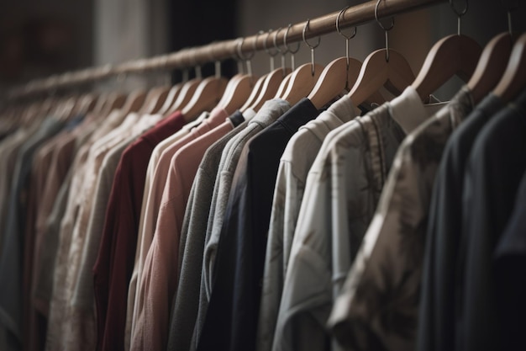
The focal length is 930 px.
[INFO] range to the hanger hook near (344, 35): 70 in
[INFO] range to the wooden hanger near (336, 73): 69 in
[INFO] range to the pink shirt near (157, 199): 73 in
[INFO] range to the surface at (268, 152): 64 in
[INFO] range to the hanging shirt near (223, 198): 65 in
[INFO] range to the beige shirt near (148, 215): 72 in
